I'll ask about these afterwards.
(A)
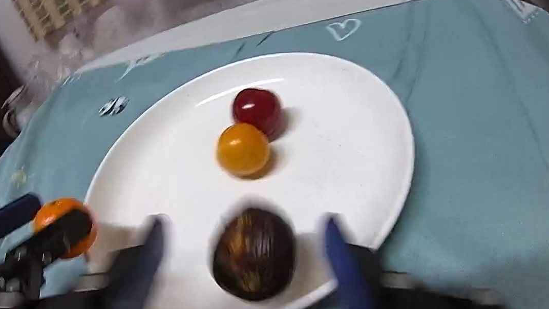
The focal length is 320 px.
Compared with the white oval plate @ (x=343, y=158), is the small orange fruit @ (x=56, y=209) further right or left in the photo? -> Left.
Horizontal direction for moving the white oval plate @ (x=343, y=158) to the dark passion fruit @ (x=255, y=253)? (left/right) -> Left.
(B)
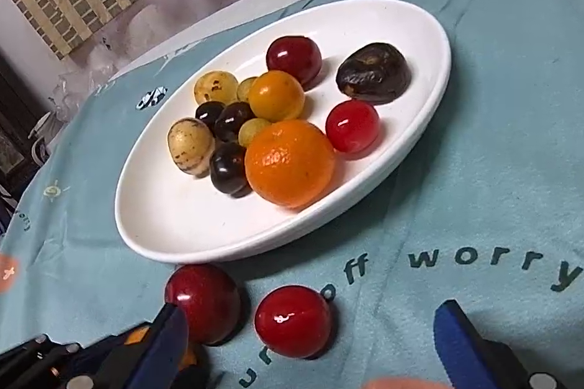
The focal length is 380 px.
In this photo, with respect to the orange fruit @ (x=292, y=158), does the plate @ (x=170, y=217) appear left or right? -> Left.
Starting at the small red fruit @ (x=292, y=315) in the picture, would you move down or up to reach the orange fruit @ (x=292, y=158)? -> Up.
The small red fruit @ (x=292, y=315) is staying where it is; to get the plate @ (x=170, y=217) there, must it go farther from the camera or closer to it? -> Closer.
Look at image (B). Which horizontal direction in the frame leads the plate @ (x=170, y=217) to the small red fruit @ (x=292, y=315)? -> Right.
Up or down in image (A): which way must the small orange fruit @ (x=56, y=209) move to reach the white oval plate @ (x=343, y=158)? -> Up.
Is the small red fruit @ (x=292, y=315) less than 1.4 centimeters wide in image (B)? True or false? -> False.
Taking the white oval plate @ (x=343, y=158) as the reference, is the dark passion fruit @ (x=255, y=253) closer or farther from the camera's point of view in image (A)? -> Closer.
